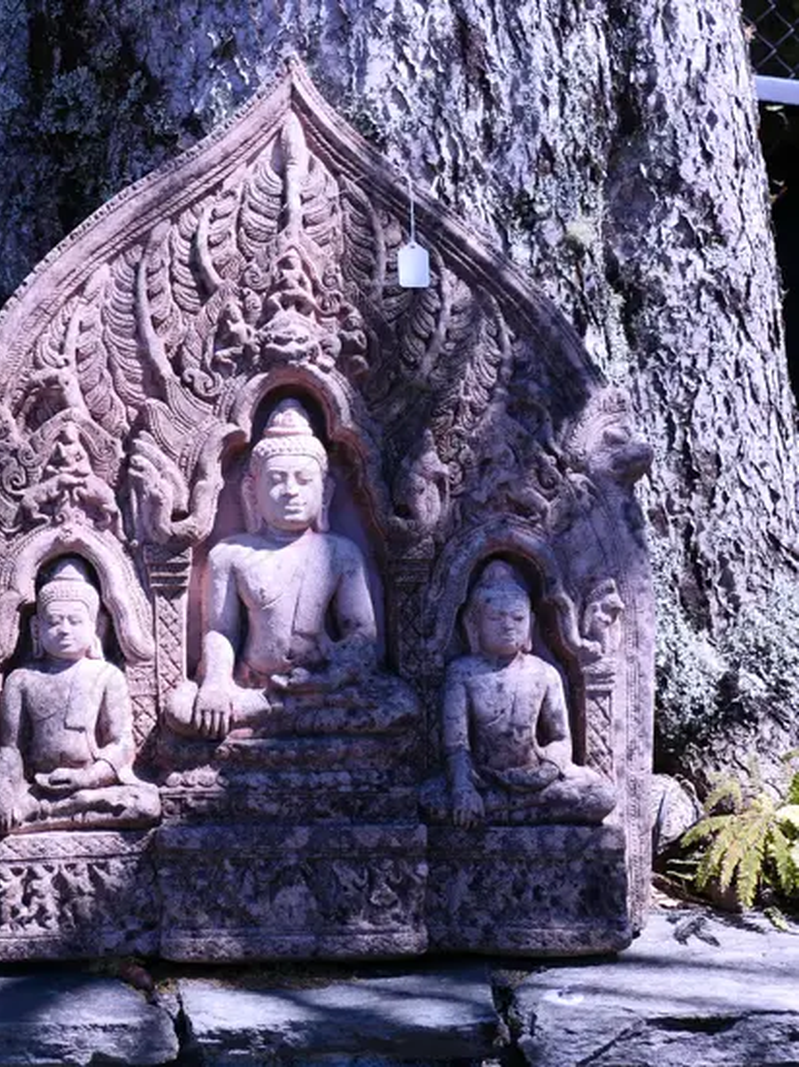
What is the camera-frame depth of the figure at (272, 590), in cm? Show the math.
Edges: (297, 401), (204, 737)
Actual size across the view: about 31.2 cm
Size in the image = sqrt((297 - 204)^2 + (737 - 401)^2) = 349 px
Focal length: about 1720 px
Distance from the camera = focal length * actual size / size in the image = 1720 * 31.2 / 349 = 153.8 cm
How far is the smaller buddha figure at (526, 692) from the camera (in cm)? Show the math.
Edges: (503, 559), (503, 820)
Actual size across the view: about 23.8 cm
Size in the image = 820 - 559 = 261 px
Distance from the camera = focal length * actual size / size in the image = 1720 * 23.8 / 261 = 156.8 cm
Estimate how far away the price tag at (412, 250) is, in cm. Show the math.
Edges: (409, 176), (421, 289)
Actual size across the view: about 10.3 cm
Size in the image = sqrt((421 - 409)^2 + (289 - 176)^2) = 114 px
Distance from the camera = focal length * actual size / size in the image = 1720 * 10.3 / 114 = 155.4 cm
